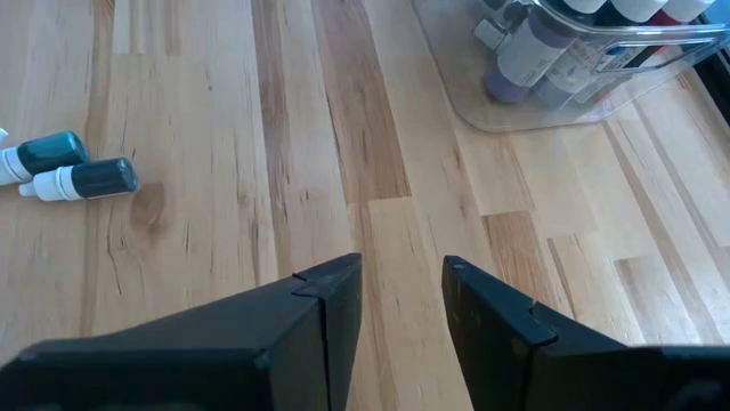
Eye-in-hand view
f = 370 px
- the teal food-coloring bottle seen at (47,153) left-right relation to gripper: Left.
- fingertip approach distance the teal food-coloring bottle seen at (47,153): 8.9 cm.
